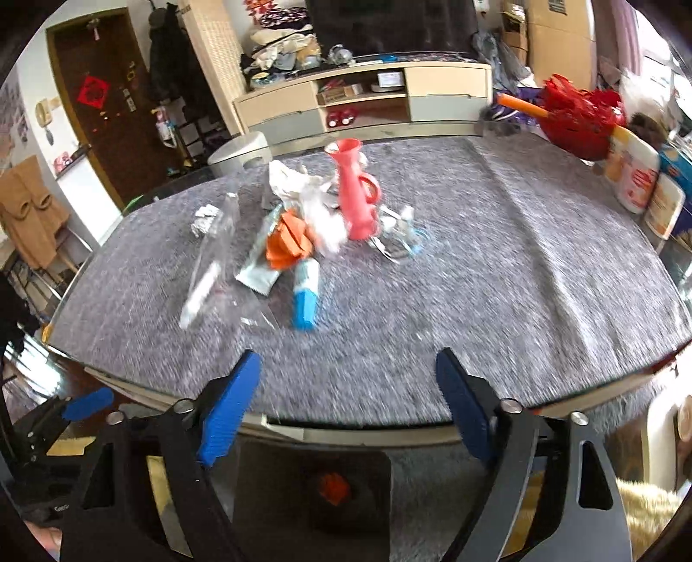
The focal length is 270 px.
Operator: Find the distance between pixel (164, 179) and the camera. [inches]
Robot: 76.6 in.
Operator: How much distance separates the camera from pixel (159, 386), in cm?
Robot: 17.7 cm.
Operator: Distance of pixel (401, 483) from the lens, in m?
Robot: 0.385 m.
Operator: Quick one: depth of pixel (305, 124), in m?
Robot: 1.330 m.
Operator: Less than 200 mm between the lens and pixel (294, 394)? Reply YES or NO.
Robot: YES.
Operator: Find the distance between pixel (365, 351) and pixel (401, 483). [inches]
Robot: 15.8 in.
